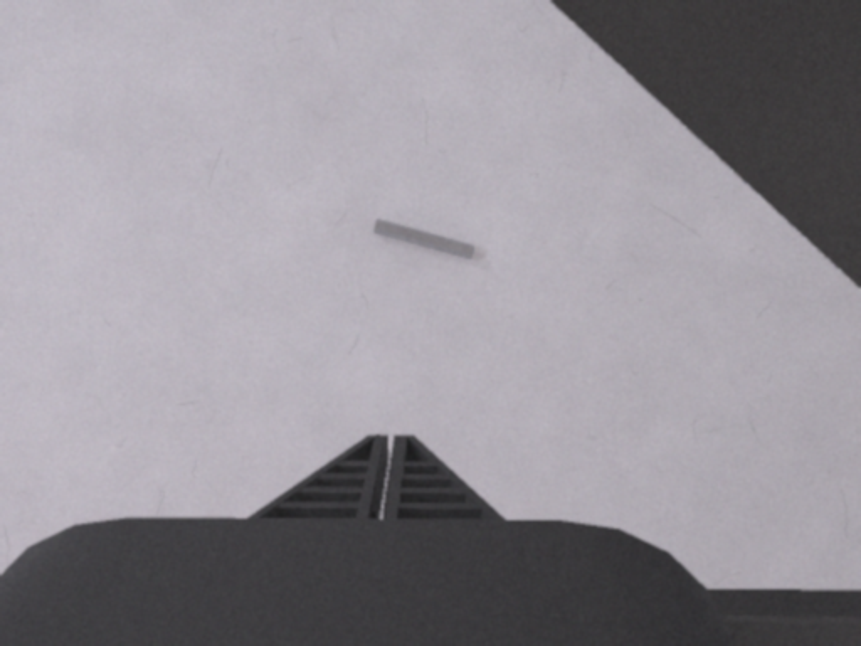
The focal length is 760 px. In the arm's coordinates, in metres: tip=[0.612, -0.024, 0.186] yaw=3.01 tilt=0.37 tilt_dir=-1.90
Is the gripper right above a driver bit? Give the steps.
Driver bit: at (424, 239)
Going straight down, the gripper lands at: (387, 404)
Offset right in the picture ≈ 0.021 m
Offset up in the picture ≈ 0.094 m
Picture right, in the arm's axes = (cos(yaw), sin(yaw)) = (cos(3.01), sin(3.01)) = (-0.991, 0.131)
Picture up, in the arm's axes = (-sin(yaw), cos(yaw)) = (-0.131, -0.991)
Move = offset right × picture right + offset up × picture up = 0.021 × (-0.991, 0.131) + 0.094 × (-0.131, -0.991) = (-0.033, -0.090) m
New position = tip + move = (0.612, -0.024) + (-0.033, -0.090) = (0.579, -0.114) m
Distance to move = √((-0.033)² + (-0.090)²) = 0.096 m
Lined up (within 0.02 m)? 0.096 ≥ 0.02, so no
